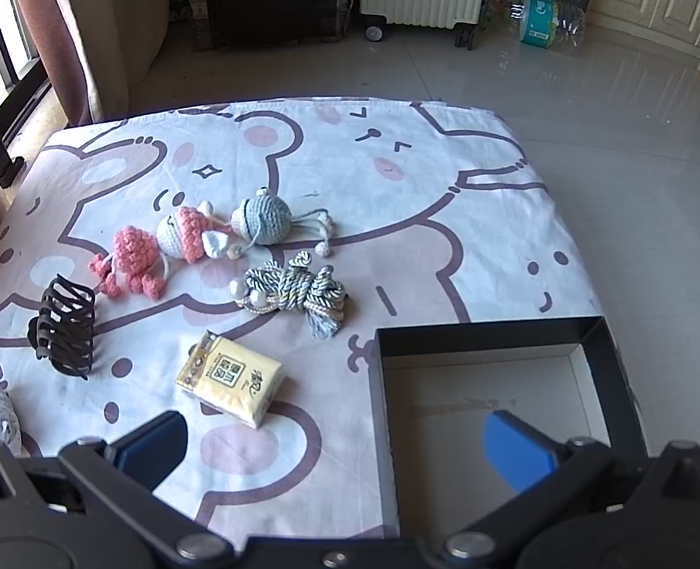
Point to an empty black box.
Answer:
(501, 404)

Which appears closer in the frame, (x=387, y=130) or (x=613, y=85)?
(x=387, y=130)

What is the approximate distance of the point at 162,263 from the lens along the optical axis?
41.6 cm

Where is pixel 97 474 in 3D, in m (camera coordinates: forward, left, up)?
(0.068, 0.045, -0.034)

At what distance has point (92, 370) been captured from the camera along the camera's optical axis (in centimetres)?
35.9

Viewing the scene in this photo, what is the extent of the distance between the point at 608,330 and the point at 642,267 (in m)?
0.489

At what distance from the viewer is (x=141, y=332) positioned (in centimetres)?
38.4

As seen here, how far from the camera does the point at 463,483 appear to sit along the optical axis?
0.317m

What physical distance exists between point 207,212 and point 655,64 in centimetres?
183.6

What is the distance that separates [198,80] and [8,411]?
927 millimetres

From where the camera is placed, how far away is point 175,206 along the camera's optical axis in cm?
48.3

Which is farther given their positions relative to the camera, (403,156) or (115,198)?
(403,156)

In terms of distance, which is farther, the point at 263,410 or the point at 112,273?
the point at 112,273

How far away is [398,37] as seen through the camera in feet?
3.897

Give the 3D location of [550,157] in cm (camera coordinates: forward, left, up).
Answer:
(86.7, -41.8, 26.7)

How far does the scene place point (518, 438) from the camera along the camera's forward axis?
9.9cm

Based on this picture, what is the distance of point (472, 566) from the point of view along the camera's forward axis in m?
0.050

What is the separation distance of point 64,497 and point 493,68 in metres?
1.298
